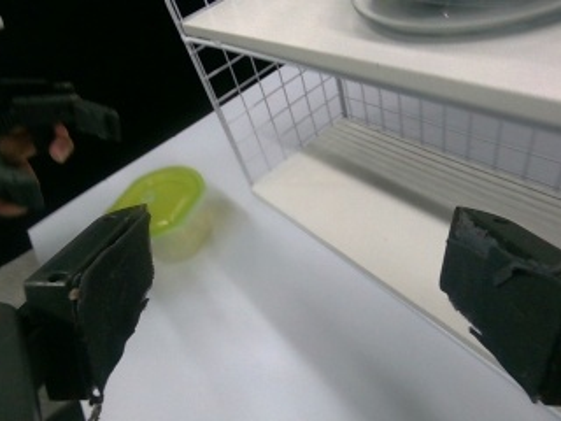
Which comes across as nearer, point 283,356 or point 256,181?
point 283,356

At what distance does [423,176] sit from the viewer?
374 millimetres

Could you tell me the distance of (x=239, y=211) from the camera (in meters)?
0.430

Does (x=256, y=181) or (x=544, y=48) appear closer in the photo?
(x=544, y=48)

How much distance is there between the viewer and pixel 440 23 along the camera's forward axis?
0.547ft

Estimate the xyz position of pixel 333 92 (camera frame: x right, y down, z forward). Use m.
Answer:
(0.077, -0.171, 0.556)

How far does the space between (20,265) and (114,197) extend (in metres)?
1.058

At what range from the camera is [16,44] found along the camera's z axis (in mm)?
809

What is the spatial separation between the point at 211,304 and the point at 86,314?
11.72 inches

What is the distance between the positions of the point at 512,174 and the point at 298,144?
9.27 inches

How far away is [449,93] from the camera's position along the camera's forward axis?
0.503 ft

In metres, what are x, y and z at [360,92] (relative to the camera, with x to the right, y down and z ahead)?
(0.109, -0.163, 0.533)

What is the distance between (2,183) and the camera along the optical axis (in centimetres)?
21.7

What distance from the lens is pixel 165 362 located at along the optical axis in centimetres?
32.0

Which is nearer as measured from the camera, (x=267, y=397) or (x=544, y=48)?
(x=544, y=48)

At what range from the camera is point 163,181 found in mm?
409

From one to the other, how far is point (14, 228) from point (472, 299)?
151.0cm

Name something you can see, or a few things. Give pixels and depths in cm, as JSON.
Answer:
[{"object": "tub", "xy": [162, 206], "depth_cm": 37.8}]
